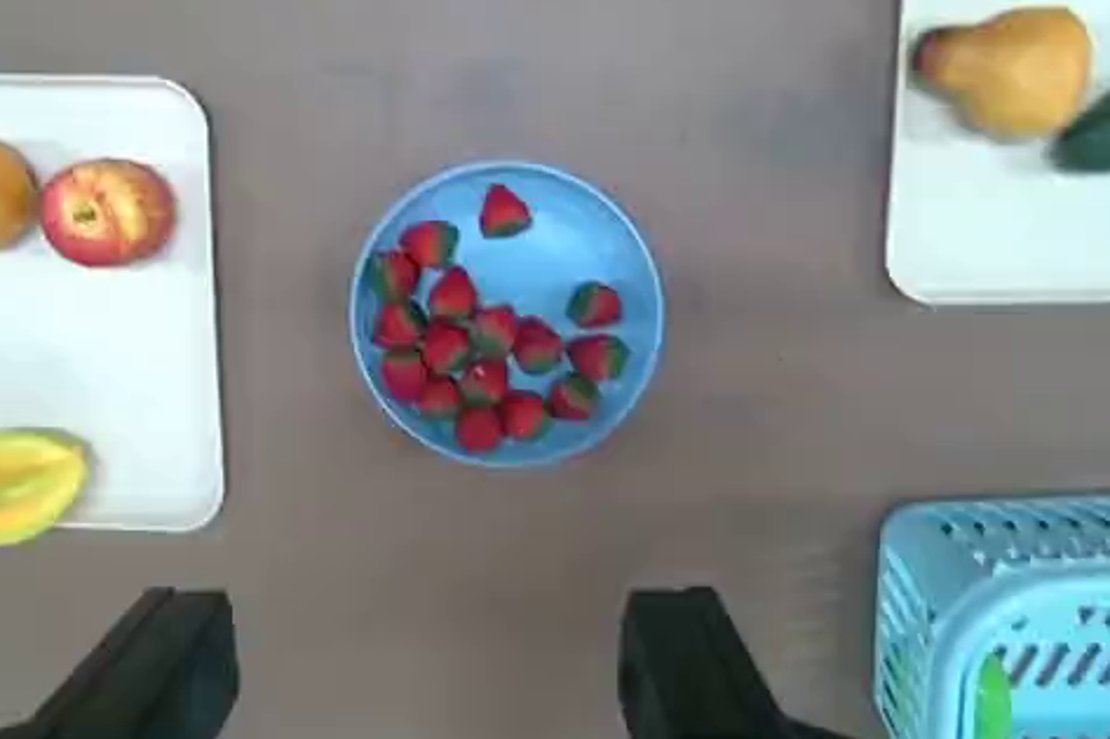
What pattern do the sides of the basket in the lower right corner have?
Rows of slanted, slot-like holes
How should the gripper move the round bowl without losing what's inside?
Grip it gently by the rim and keep it level so the small fruits don't roll out.
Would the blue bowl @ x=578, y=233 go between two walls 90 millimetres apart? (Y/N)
N
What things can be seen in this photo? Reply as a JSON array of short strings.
["blue bowl", "strawberries", "red and yellow round fruit", "orange-brown round fruit", "yellow fruit piece", "tan pear-shaped item", "dark green item", "two white trays", "light blue basket", "bright green item", "black gripper fingers"]
